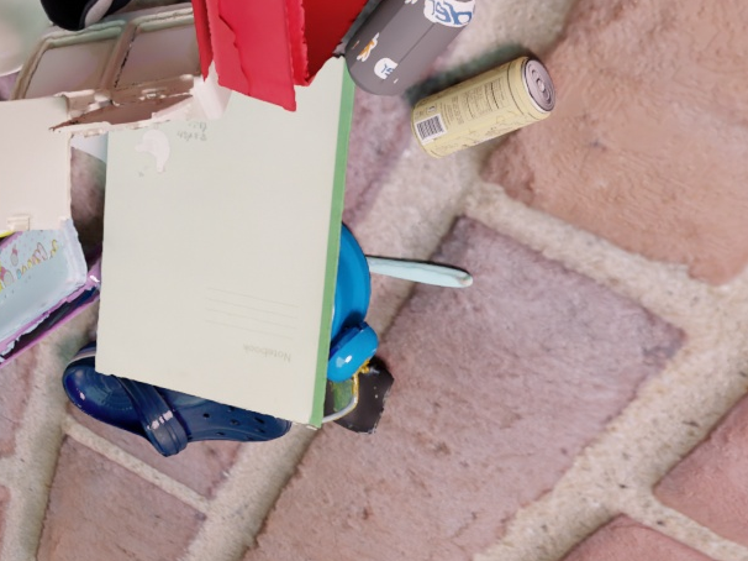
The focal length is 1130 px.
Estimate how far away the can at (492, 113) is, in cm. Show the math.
Edge pixels: (413, 133), (551, 80)
True span parallel to the image plane: about 8.9 cm
Apparent span = sqrt((551 - 413)^2 + (133 - 80)^2) = 148 px
Distance from the camera = focal length * true span / apparent span = 1130 * 8.9 / 148 = 68.0 cm
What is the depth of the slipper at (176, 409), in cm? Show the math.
Edge pixels: (76, 354), (281, 437)
True span parallel to the image plane: about 18.9 cm
Apparent span = sqrt((281 - 76)^2 + (437 - 354)^2) = 221 px
Distance from the camera = focal length * true span / apparent span = 1130 * 18.9 / 221 = 96.6 cm
